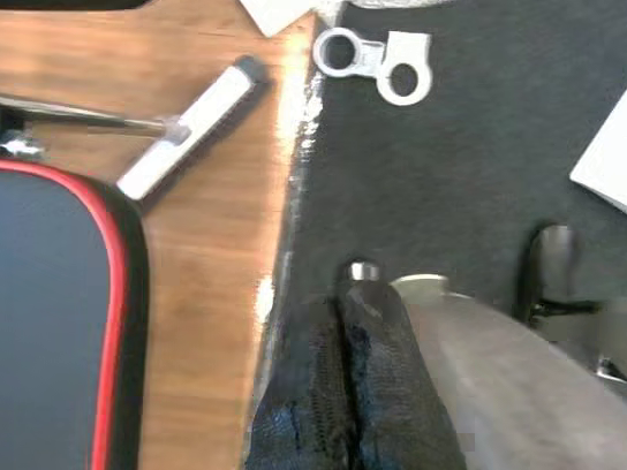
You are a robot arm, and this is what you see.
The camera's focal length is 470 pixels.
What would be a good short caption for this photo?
Gripper above a dark mat with assorted metal parts
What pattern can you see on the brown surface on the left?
It has a wood-grain pattern of streaks running across it.
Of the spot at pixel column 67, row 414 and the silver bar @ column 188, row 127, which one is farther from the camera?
silver bar @ column 188, row 127
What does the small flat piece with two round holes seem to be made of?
Silver-coloured metal
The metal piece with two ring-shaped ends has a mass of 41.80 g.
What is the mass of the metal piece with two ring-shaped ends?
Its mass is 41.80 g.
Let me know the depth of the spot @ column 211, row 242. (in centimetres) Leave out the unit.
67.9
